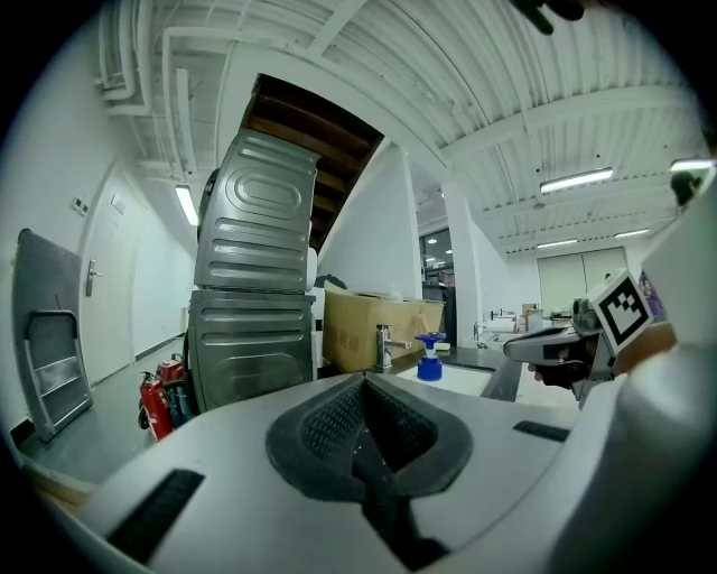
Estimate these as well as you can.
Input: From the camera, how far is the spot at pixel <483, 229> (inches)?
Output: The depth is 121.6 in.
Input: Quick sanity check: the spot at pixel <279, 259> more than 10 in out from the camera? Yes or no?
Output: Yes.
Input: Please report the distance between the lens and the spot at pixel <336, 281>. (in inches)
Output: Depth: 62.4 in.
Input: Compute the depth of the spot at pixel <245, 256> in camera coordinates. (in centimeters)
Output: Around 60.4 cm.
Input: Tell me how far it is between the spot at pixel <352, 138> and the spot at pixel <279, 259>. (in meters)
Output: Somewhere around 1.484 m.
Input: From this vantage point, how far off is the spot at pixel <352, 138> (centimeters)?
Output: Its depth is about 131.0 cm.
